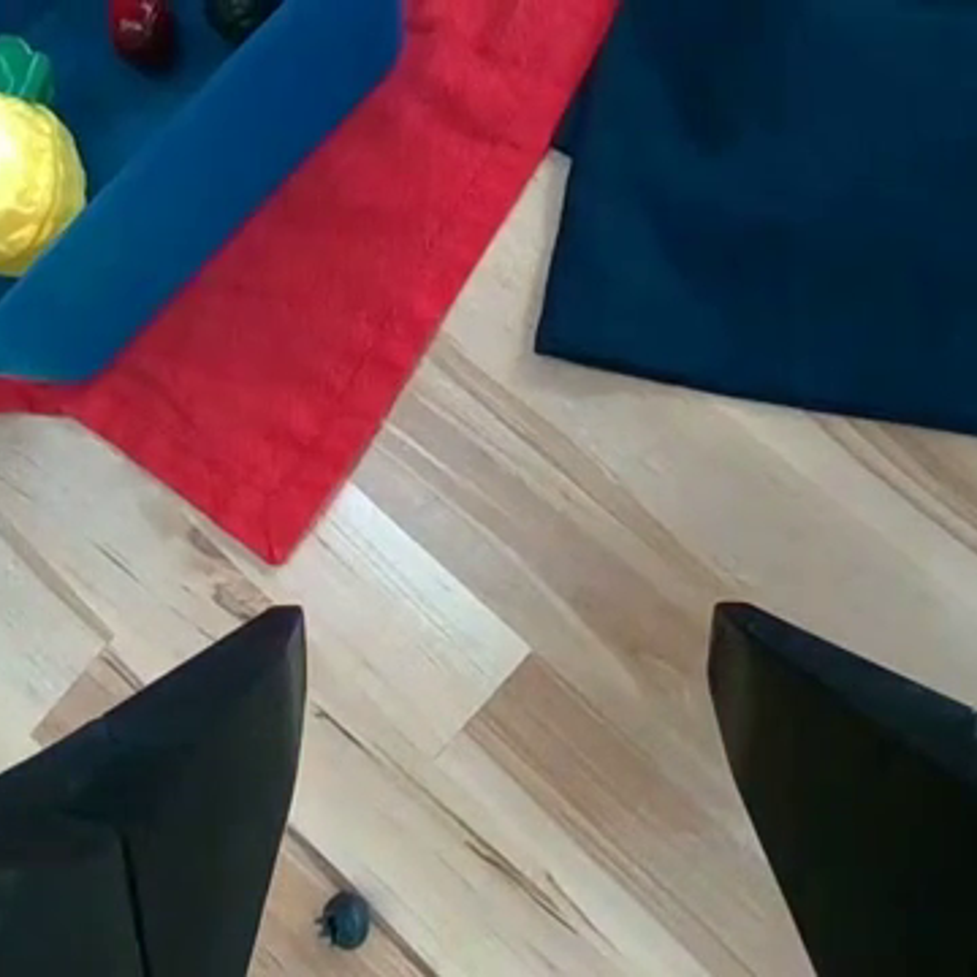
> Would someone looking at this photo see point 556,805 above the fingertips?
No.
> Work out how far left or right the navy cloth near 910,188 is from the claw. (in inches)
4.8 inches to the right.
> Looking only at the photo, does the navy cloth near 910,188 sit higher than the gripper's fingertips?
Yes.
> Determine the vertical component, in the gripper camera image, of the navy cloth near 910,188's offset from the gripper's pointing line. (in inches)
1.9 inches up.
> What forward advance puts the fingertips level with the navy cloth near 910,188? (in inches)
6.5 inches.
